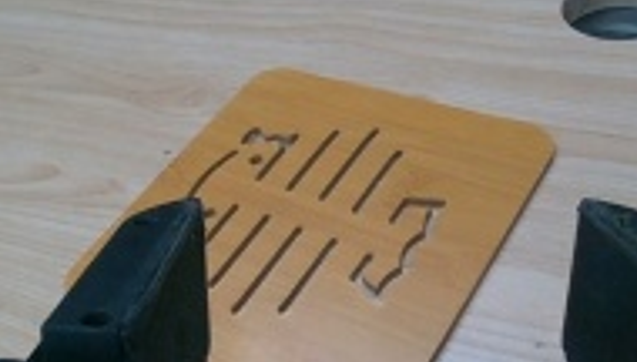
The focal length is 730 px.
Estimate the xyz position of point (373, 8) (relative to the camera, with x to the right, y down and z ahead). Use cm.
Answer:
(2.7, -8.3, 35.9)

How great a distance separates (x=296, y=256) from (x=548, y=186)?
0.300ft

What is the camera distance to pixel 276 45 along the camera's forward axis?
1.161 feet

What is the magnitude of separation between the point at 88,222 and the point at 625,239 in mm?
243

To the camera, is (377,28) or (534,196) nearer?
(534,196)

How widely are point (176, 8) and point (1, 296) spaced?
0.190m

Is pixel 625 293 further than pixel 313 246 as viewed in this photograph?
No

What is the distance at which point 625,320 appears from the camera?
89mm

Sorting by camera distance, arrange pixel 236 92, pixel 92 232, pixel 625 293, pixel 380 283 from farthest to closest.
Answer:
pixel 236 92 > pixel 92 232 > pixel 380 283 > pixel 625 293

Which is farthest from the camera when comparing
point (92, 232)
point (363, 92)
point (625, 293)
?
point (363, 92)

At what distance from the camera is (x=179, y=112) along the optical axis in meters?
0.334

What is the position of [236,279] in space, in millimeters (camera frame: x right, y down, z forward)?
(-29, 35, 253)

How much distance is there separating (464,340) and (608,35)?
181 mm

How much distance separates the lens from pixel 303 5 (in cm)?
37.4

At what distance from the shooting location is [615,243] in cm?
9.2

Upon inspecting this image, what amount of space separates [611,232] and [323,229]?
0.561ft

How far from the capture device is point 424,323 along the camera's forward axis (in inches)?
8.76

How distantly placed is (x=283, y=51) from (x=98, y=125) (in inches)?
3.63

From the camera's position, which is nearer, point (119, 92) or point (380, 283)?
point (380, 283)

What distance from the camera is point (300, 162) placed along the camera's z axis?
0.946 ft

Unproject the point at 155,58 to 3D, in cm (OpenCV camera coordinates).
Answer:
(-8.1, -6.1, 37.0)

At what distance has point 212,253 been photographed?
0.265 meters

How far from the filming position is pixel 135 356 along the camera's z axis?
74 mm
